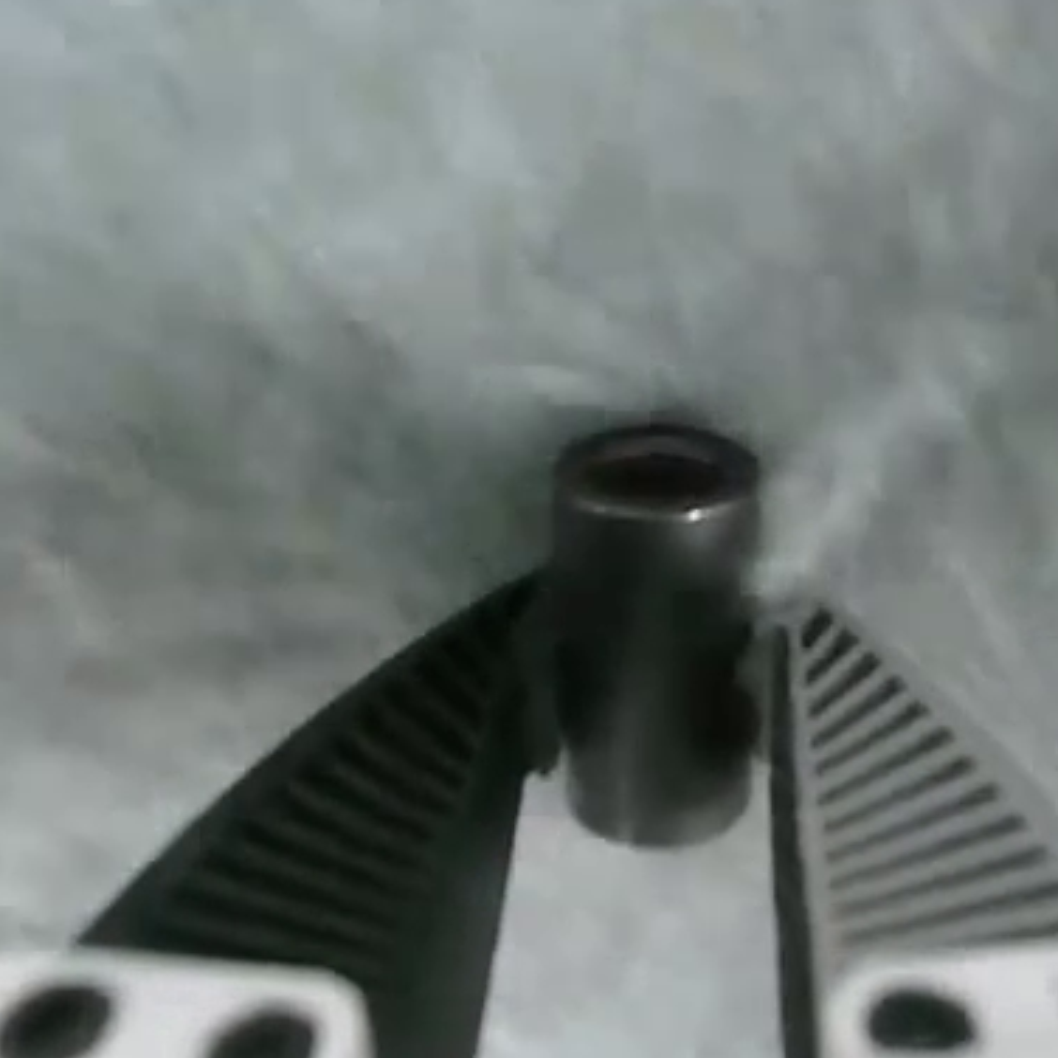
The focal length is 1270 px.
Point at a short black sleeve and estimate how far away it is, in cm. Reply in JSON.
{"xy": [654, 552], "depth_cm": 10.2}
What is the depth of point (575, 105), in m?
0.10
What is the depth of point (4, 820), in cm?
13.3
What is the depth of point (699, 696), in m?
0.11
